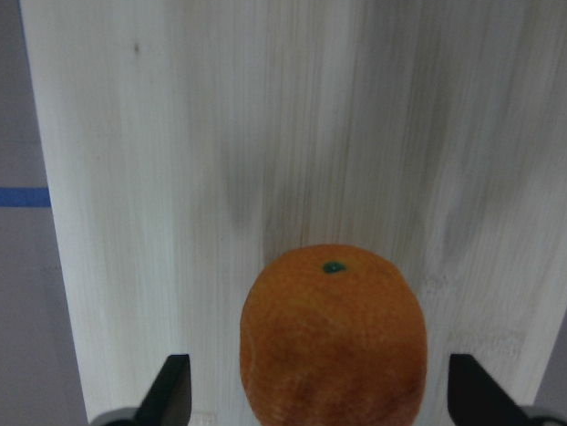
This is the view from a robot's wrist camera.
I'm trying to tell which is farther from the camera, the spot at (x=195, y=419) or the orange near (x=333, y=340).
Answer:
spot at (x=195, y=419)
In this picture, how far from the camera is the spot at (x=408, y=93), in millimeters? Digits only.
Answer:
168
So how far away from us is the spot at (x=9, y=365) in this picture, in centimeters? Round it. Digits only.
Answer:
24
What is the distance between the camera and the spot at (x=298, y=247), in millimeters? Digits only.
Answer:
192
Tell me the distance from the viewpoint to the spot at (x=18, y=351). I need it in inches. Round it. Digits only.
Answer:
9
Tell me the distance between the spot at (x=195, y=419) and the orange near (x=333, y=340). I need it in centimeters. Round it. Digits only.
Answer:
14
